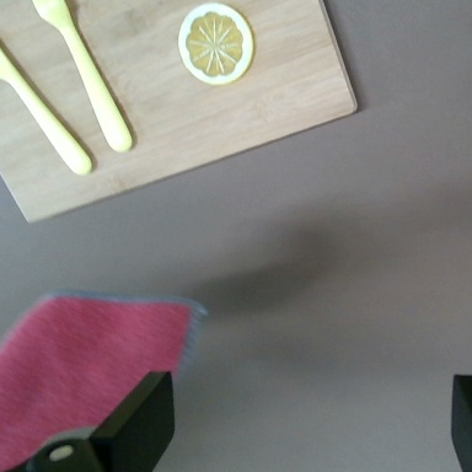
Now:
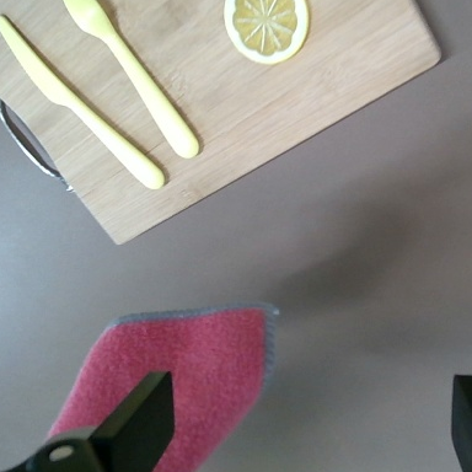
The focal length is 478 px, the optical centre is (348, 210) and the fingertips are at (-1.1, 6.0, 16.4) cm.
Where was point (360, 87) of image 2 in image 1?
[287, 119]
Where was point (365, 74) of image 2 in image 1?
[292, 109]
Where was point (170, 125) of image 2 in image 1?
[108, 119]
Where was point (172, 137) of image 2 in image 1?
[108, 129]
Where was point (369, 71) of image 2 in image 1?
[296, 108]
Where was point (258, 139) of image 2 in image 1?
[190, 146]
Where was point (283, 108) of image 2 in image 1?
[217, 124]
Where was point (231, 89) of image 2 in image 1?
[173, 98]
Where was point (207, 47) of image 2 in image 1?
[158, 57]
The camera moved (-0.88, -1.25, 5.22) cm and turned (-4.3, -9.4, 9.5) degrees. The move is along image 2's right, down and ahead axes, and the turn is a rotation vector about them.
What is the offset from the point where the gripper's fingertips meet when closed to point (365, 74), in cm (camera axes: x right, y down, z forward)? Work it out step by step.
Match in image 1: (292, 109)
Lens distortion: small
Without the rotation = (292, 109) rotated by (4.3, 9.4, -9.5) degrees = (351, 76)
Disparity in x = 351 − 365 = -14 px
Pixels from centre = 351 − 348 = 3 px
Depth = (focal length × move right − pixels from centre × move ahead) / disparity = (478 × (-0.88) − 3 × 5.22) / (-14) = (-420.64 − 15.66) / (-14) = -436.3 / (-14) = 31.2 cm
Right of the camera = (x − centre x) × depth / focal length = (365 − 348) × 31.2 / 478 = 1.1 cm
Down from the camera = (y − centre y) × depth / focal length = (74 − 210) × 31.2 / 478 = -8.9 cm
From the fingertips = (right, down, depth) − fingertips = (1.1, -8.9, 31.2) − (-1.1, 6.0, 16.4) = (2.2, -14.9, 14.8) cm
Would the fingertips close on that exact spot? no
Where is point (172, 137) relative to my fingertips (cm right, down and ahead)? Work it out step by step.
Match in image 1: (108, 129)
Lens distortion: small, but there's too little parallax to triangulate reliably
Depth by eye ≈ 36.4 cm
Right of the camera ≈ -13.5 cm
Down from the camera ≈ -5.7 cm
From the fingertips = (right, down, depth) − fingertips = (-13.5, -5.7, 36.4) − (-1.1, 6.0, 16.4) = (-12.4, -11.7, 20.0) cm
Would the fingertips close on that exact spot? no
